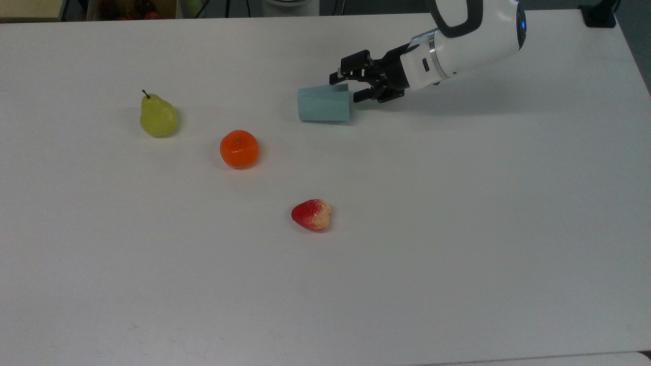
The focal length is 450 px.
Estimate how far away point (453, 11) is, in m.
0.696
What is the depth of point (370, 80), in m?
0.853
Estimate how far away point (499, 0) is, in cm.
68.7
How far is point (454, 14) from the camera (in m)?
0.698
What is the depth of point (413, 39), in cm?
78.8
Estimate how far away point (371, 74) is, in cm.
84.6
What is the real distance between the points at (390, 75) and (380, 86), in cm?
6.2
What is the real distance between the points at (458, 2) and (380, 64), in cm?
17.9
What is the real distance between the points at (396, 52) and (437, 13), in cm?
11.2
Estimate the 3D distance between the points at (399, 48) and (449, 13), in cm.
12.8
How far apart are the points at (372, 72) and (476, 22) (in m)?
0.207
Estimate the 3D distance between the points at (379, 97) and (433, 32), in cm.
19.6
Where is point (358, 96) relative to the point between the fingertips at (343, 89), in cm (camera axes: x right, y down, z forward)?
3.2, 1.0, 2.1
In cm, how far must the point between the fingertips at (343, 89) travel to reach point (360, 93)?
4.3
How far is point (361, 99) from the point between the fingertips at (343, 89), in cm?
4.6
